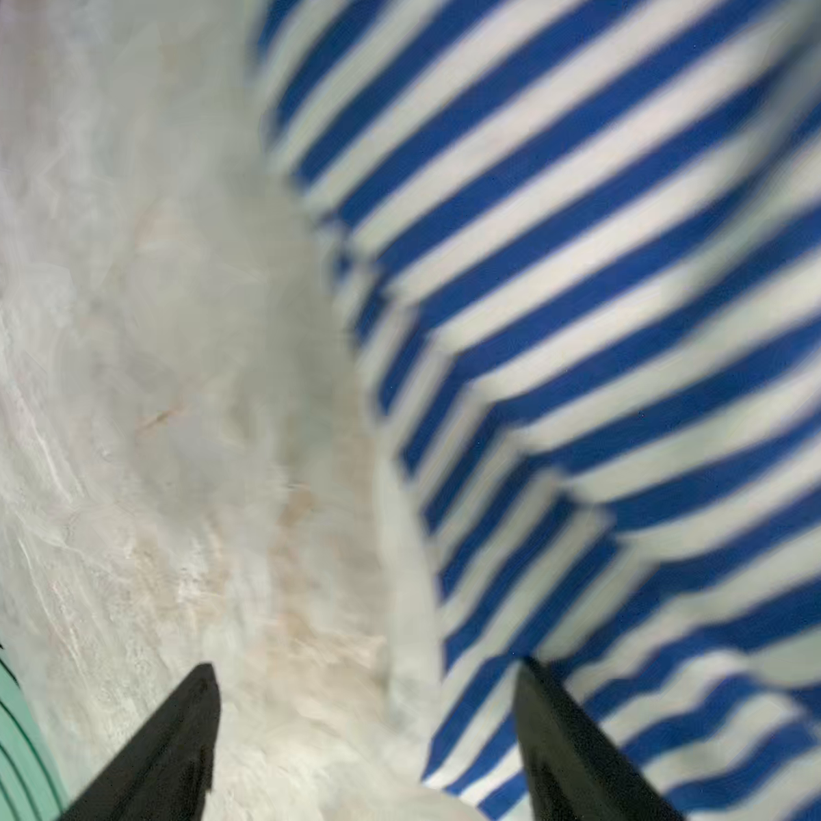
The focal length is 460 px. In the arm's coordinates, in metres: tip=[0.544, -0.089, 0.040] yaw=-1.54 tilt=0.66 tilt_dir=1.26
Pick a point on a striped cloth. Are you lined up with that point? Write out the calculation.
Striped cloth: pixel (674, 224)
Where the gripper would land, going straight down: (423, 617)
Gap right in the picture: about 0.042 m
Gap up in the picture: about 0.082 m
Picture right, in the arm's axes = (cos(yaw), sin(yaw)) = (cos(-1.54), sin(-1.54)) = (0.031, -1.000)
Picture up, in the arm's axes = (-sin(yaw), cos(yaw)) = (1.000, 0.031)
Move = gap right * picture right + gap up * picture up = 0.042 * (0.031, -1.000) + 0.082 * (1.000, 0.031) = (0.083, -0.039) m
Goal = tip + move = (0.544, -0.089) + (0.083, -0.039) = (0.627, -0.128) m
Length of the move = sqrt(0.083^2 + (-0.039)^2) = 0.092 m
Lined up (within 0.02 m)? 0.092 >= 0.02, so no
